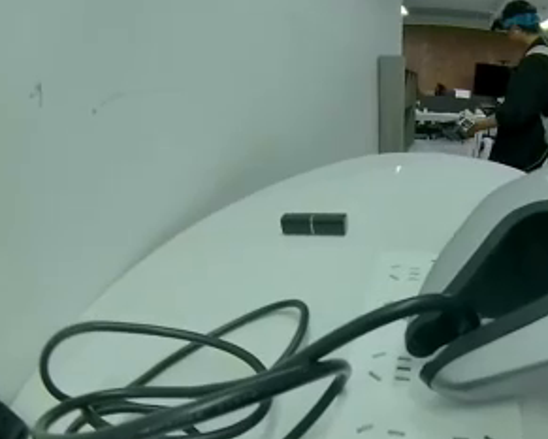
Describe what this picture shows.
A gripper is at a black plug on a cable over a white power strip on a white table, with a small dark object nearby and a person in the background.
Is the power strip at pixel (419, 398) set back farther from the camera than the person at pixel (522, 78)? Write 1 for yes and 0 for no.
0
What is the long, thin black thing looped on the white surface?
It is a black cable.
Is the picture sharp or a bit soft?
A bit soft and blurry
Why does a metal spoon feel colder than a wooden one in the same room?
Metal conducts heat away from your hand faster than wood does.
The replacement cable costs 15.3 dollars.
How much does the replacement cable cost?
15.3 dollars
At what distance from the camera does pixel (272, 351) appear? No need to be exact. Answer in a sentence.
It's about 19 centimeters away.
